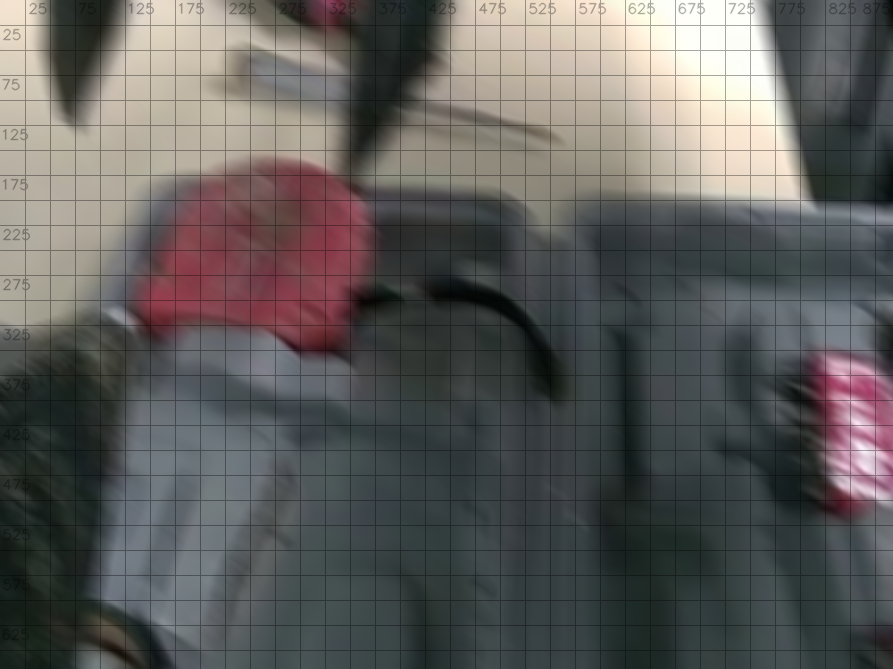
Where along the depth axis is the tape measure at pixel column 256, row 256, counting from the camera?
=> Around 0.311 m.
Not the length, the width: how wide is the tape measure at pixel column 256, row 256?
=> roughly 0.059 m
